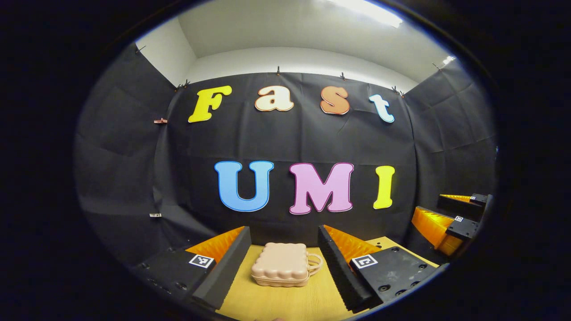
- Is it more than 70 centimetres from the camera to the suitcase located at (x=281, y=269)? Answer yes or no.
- No.
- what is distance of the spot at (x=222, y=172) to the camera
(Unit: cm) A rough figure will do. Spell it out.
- Seventy-five centimetres.
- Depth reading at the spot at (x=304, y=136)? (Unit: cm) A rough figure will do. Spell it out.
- Seventy-nine centimetres.
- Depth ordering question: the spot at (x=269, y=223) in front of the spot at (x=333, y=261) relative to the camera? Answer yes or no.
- No.
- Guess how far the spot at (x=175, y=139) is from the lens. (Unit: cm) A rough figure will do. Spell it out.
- Seventy-six centimetres.
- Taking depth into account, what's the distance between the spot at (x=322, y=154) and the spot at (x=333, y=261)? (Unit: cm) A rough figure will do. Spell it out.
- Seventy-two centimetres.
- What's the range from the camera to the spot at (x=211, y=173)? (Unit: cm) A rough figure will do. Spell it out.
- Seventy-five centimetres.
